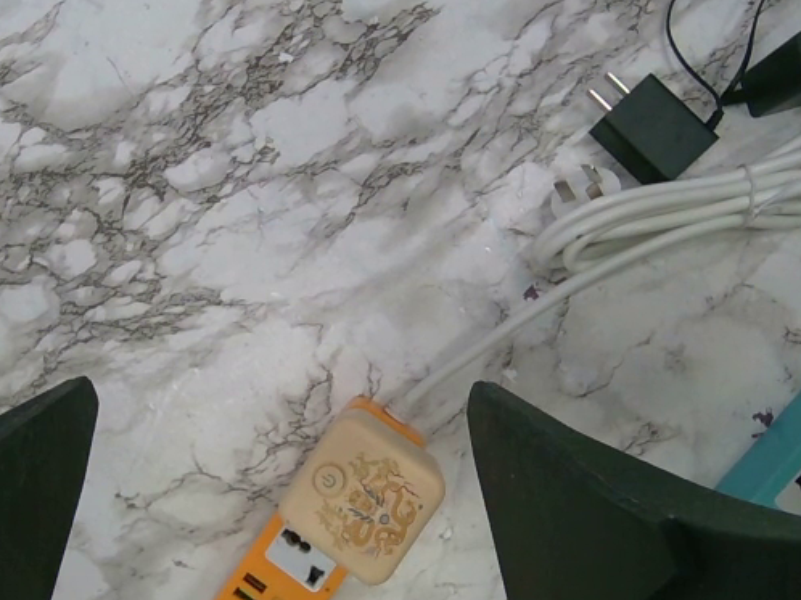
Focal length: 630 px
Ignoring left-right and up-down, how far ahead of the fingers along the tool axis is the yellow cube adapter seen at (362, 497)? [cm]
3.0 cm.
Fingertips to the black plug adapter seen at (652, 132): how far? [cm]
27.1 cm.
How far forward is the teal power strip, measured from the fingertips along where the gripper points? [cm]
5.4 cm.
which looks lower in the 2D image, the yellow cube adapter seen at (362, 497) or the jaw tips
The yellow cube adapter seen at (362, 497).
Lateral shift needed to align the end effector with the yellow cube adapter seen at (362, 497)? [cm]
Right by 2.9 cm.
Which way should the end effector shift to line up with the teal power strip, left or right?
Right.
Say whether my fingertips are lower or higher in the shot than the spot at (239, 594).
Higher.
